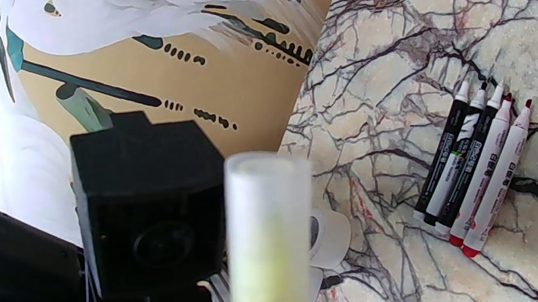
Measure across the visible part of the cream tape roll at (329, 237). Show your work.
Physical size: about 6.7 cm
Edges: (329, 269), (331, 209)
Size in the image = sqrt((331 - 329)^2 + (269 - 209)^2) = 60 px
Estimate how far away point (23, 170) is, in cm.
64.5
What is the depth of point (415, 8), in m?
0.502
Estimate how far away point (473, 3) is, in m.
0.410
